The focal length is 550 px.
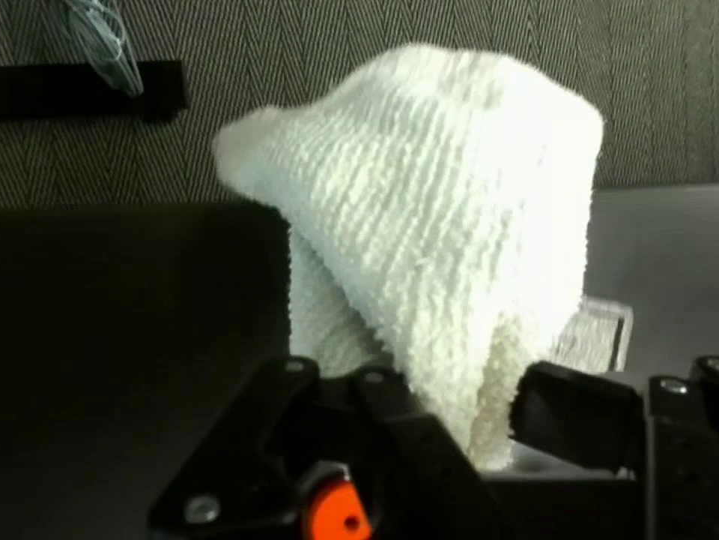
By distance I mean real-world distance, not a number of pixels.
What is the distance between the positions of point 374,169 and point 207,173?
81.7 cm

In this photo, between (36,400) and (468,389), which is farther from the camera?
(36,400)

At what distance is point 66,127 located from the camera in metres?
0.845

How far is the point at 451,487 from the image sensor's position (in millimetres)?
81

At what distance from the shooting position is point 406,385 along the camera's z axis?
0.121 metres

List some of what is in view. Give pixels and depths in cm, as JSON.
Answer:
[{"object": "white towel", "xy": [419, 203], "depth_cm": 14.0}]

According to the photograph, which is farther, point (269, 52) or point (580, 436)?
point (269, 52)

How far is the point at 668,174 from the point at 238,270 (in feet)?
4.120

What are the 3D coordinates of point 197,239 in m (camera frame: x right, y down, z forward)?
(-0.068, -0.013, 0.230)

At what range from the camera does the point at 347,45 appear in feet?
3.164

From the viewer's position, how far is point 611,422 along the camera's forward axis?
12.4 centimetres

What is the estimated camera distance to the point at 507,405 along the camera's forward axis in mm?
136

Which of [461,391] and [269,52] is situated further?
[269,52]

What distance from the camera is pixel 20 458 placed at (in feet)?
0.721

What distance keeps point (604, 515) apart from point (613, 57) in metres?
1.286

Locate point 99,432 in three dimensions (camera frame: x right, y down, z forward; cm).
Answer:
(-10.6, 6.6, 22.6)

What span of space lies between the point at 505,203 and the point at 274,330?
0.132m

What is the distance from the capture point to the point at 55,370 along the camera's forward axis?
0.220 metres
